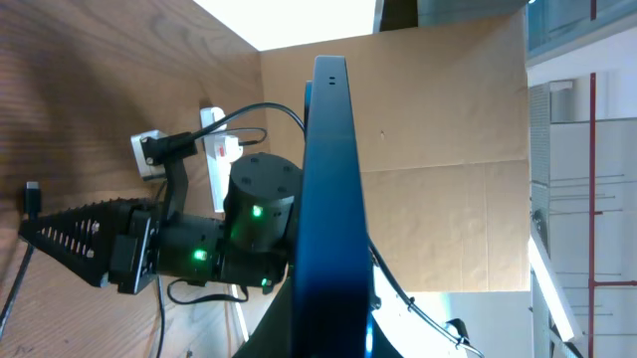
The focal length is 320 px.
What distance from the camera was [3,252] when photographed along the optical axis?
268 mm

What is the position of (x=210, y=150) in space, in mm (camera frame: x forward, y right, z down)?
(621, -213, -55)

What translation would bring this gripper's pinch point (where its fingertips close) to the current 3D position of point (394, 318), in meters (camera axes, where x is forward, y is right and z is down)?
(0.243, 0.078, 0.113)

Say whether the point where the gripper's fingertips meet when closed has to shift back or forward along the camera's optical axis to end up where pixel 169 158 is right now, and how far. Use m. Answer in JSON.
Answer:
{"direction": "forward", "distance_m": 0.179}

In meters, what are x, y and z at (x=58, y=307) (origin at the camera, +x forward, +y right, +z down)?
(0.309, -0.254, 0.124)

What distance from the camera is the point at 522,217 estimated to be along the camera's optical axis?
0.935 metres

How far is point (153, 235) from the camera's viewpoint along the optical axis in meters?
0.263

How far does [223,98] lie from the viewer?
733 mm

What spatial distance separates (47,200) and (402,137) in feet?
2.774

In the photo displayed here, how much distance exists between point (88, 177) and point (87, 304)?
13.7 centimetres

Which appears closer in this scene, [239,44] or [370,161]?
[239,44]

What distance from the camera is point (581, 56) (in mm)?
2163

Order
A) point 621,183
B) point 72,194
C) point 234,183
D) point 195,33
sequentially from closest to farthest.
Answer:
point 234,183 → point 72,194 → point 195,33 → point 621,183

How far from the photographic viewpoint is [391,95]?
3.141ft

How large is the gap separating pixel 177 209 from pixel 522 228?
974mm

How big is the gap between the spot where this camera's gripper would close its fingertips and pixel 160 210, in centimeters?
22.6

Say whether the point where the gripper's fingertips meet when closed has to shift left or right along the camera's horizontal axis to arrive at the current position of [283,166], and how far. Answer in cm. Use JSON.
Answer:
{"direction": "left", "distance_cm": 3.0}

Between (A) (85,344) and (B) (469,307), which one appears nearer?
(A) (85,344)

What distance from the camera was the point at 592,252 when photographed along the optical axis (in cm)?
274.0

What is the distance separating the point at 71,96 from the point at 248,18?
541 mm

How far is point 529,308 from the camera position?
10.305 feet

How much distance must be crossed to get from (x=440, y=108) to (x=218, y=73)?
615 millimetres

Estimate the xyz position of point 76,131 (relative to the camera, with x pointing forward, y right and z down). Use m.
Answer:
(0.344, -0.264, -0.051)

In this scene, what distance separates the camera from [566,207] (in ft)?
9.001

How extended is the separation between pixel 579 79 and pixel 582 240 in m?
1.379

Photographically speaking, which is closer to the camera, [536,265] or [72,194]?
[72,194]

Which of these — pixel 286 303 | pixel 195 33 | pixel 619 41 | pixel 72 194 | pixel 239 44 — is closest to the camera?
pixel 286 303
